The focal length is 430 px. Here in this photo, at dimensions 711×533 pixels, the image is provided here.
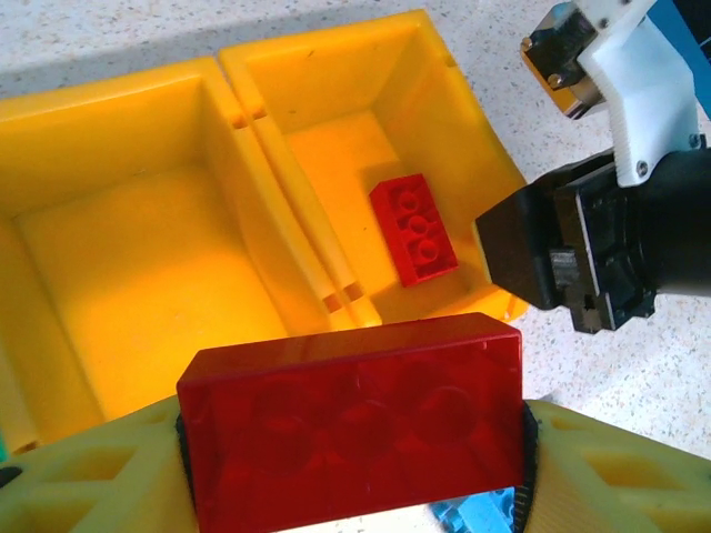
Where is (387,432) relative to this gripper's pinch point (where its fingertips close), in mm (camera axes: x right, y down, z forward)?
(5, -3, -12)

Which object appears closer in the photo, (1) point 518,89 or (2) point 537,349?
(2) point 537,349

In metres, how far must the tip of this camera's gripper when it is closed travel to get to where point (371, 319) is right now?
0.087

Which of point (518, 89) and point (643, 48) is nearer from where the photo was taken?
point (643, 48)

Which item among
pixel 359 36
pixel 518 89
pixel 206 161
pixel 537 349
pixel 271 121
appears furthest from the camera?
pixel 518 89

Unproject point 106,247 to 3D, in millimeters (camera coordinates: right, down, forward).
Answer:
(-131, -10, 225)

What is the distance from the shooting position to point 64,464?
6.9 cm

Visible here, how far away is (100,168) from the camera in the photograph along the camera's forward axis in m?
0.210

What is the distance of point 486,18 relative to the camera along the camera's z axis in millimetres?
362

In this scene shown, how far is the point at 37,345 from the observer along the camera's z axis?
0.171m

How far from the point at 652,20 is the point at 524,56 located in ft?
1.288

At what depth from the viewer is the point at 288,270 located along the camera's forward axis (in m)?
0.191

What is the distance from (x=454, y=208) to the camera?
266 mm

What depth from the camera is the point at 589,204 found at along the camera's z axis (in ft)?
0.502

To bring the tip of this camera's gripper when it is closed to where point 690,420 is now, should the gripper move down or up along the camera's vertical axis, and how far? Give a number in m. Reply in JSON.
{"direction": "down", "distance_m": 0.081}

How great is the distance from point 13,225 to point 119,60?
0.116 metres

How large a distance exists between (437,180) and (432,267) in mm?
56

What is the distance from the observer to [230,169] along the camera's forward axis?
8.12 inches

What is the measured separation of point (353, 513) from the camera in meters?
0.082

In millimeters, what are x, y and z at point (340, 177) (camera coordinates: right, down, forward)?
(-10, -57, 278)

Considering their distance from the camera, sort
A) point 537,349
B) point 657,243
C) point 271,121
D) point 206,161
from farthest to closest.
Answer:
point 537,349, point 206,161, point 271,121, point 657,243

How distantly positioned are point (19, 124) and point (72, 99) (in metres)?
0.021

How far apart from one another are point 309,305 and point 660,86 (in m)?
0.160

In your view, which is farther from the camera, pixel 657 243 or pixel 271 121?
pixel 271 121

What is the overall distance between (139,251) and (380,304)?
0.455ft

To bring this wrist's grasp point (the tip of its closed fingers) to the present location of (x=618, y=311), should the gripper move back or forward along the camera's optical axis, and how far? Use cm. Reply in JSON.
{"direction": "forward", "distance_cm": 7.1}

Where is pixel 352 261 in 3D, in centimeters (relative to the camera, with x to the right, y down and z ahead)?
(-0.2, -0.3, 26.6)
